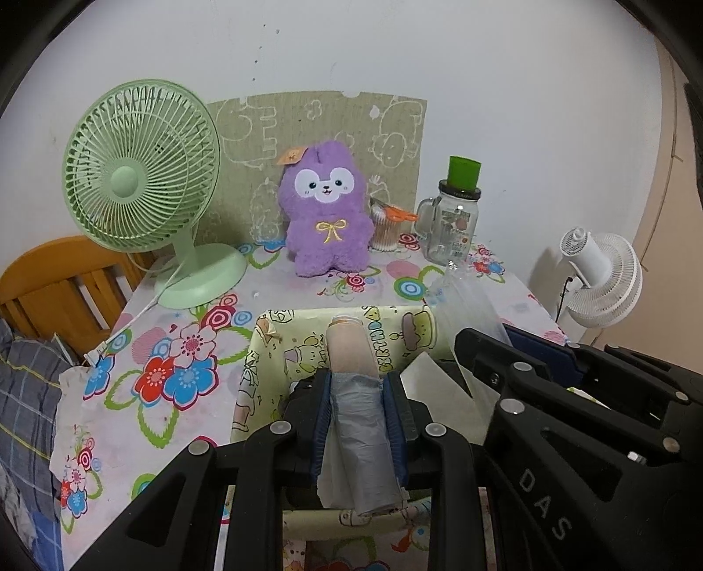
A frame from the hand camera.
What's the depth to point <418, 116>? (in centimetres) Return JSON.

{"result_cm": 39}

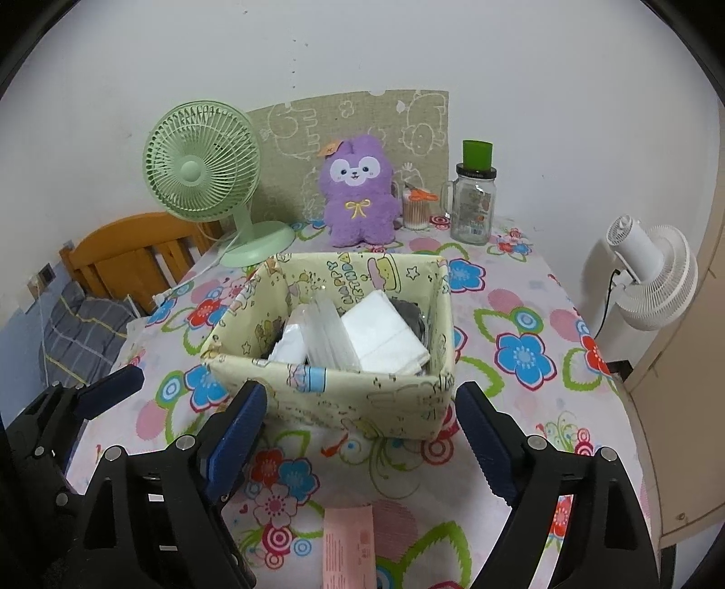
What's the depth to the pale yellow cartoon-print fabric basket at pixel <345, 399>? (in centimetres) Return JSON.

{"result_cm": 19}

